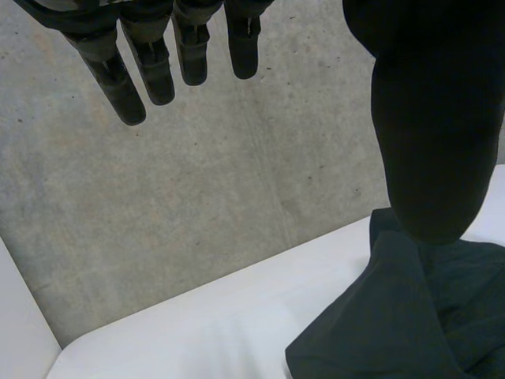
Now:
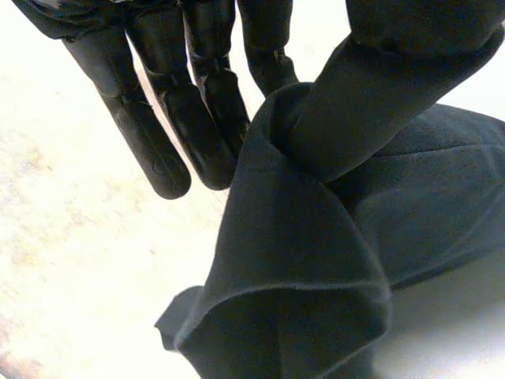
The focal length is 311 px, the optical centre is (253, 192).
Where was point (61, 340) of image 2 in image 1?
[92, 292]
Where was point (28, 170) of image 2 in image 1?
[118, 130]
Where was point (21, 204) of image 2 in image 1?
[102, 159]
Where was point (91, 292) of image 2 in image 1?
[131, 260]
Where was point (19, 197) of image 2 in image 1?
[102, 152]
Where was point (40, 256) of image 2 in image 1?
[101, 211]
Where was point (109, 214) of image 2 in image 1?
[173, 195]
